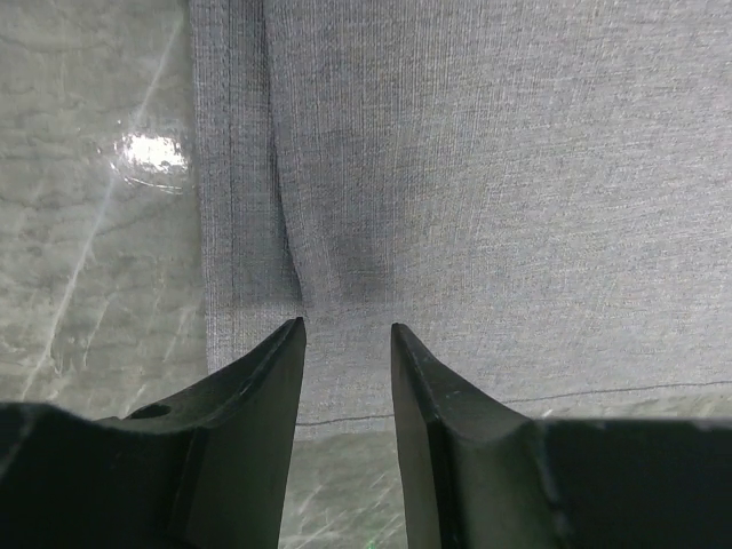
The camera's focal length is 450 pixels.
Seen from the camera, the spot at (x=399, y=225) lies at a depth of 162 millimeters.
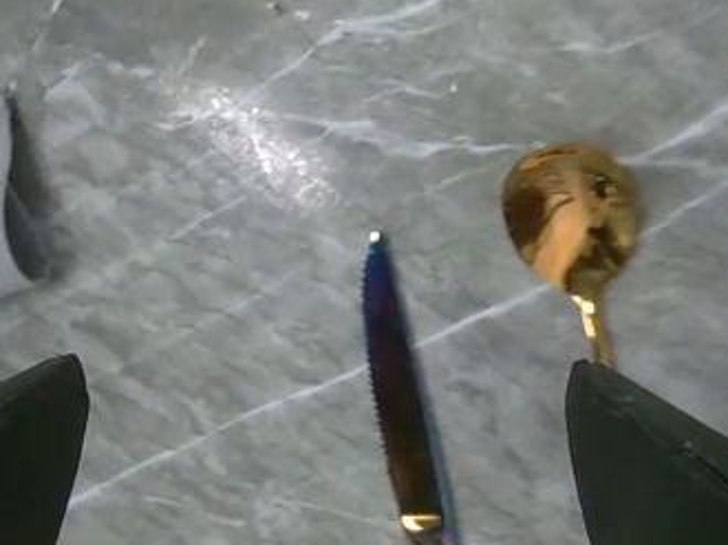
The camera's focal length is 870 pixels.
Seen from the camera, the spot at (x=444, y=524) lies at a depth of 319 millimeters.
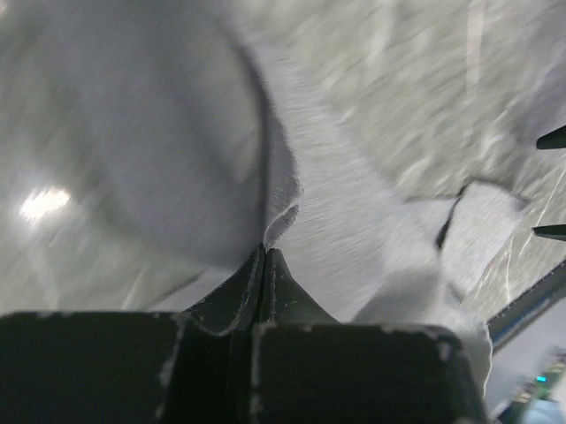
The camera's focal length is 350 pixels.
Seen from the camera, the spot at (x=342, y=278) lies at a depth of 219 millimeters.
